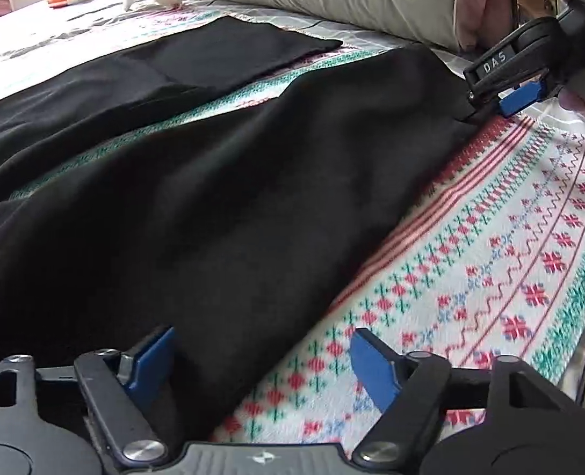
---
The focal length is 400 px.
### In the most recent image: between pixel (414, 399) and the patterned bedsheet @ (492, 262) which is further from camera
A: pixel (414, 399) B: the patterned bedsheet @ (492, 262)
B

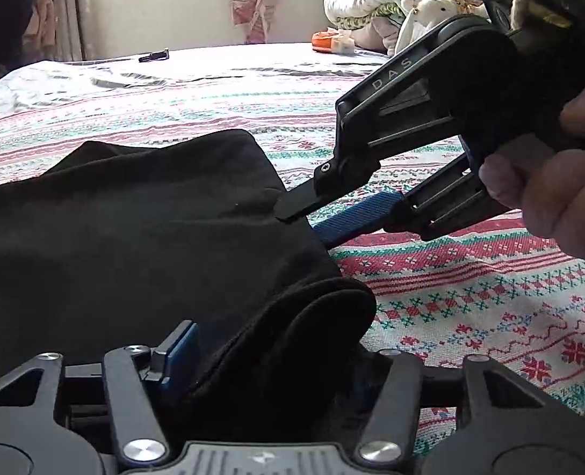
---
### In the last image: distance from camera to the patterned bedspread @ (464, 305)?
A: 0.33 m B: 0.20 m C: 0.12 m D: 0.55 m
B

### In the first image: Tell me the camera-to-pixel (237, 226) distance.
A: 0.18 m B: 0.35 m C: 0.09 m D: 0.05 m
A

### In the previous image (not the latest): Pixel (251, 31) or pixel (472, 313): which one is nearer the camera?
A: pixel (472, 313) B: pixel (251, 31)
A

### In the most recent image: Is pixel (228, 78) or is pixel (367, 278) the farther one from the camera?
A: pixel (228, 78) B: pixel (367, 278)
A

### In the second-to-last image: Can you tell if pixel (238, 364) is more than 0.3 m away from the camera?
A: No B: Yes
A

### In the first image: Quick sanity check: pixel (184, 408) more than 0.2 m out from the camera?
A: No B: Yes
A

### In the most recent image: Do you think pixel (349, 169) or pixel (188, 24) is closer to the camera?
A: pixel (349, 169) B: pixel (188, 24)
A

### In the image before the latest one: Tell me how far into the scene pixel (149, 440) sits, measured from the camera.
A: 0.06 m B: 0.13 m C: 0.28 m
A

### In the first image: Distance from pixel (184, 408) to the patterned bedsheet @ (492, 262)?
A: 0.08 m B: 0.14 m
B

